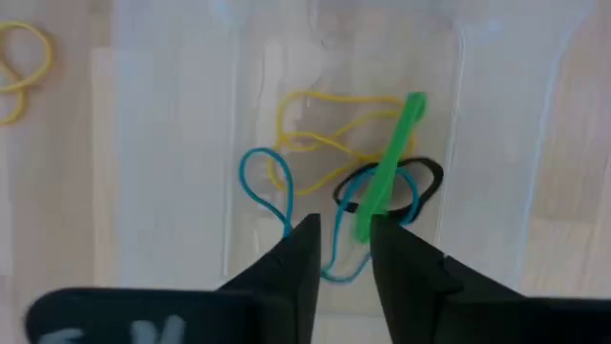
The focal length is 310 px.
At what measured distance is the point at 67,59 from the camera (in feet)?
0.538

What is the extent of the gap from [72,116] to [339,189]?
15.1cm

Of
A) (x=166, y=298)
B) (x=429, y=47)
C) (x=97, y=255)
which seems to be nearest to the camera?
(x=166, y=298)

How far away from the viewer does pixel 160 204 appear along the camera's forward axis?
172mm

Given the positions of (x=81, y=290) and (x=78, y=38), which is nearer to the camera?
(x=81, y=290)

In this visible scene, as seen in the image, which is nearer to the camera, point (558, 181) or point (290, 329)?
point (290, 329)

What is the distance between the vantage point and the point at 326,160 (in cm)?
16.2

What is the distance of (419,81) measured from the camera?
0.155 m

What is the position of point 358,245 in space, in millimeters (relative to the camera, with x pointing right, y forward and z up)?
(27, 168, -38)

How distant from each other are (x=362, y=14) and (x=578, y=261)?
0.578ft

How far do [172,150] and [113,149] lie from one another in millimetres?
34

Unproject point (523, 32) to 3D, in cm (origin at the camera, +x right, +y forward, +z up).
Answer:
(10.9, 15.5, 7.3)

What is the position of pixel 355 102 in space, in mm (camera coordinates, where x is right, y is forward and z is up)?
(24, 157, 37)

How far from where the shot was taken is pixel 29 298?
0.598 feet

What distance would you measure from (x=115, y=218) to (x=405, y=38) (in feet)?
0.603

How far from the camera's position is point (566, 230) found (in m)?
0.166

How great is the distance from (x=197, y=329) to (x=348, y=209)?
129mm

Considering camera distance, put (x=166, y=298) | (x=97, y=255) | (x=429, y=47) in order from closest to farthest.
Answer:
1. (x=166, y=298)
2. (x=429, y=47)
3. (x=97, y=255)

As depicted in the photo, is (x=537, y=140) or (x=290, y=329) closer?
(x=290, y=329)

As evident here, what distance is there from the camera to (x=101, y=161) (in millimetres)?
170

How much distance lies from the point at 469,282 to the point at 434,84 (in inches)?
4.73

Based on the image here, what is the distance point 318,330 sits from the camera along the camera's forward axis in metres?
0.178

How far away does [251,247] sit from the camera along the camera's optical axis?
17.1 centimetres
